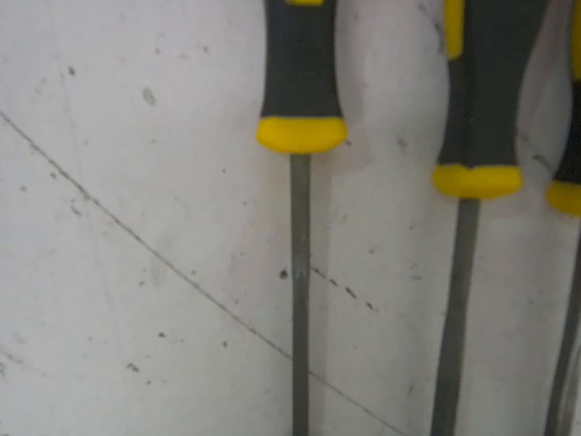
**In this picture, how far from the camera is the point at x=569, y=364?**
0.083 m

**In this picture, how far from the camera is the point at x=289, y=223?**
0.087 m

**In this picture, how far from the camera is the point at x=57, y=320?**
0.092 m

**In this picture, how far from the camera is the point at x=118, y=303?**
0.091 m

